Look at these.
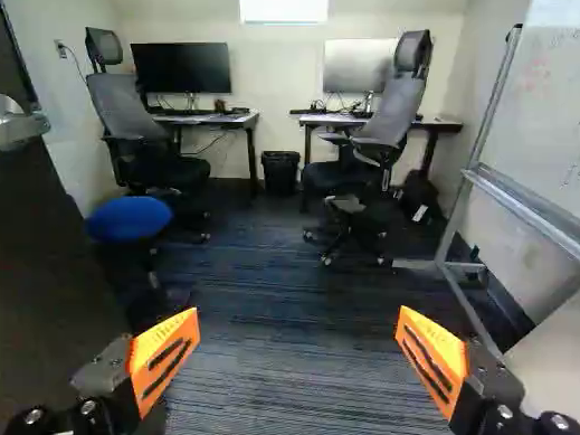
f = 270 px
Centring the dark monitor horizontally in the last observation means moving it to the right.
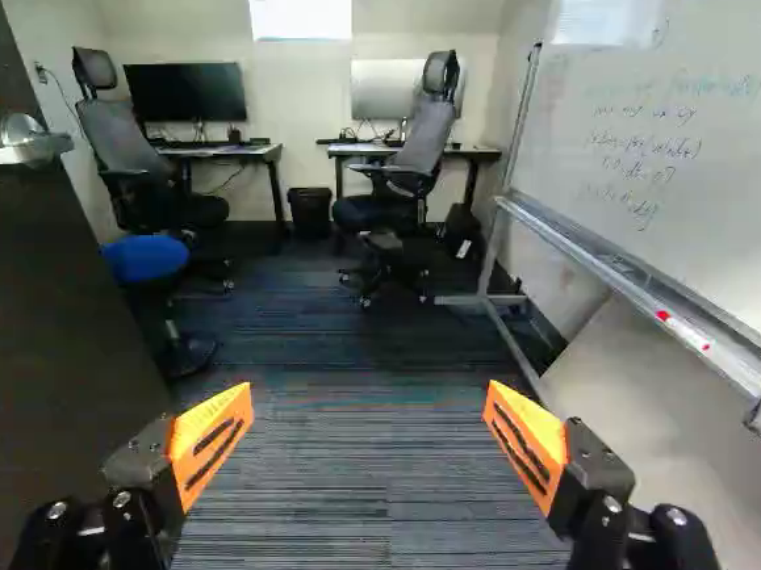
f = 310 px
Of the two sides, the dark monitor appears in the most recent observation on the left.
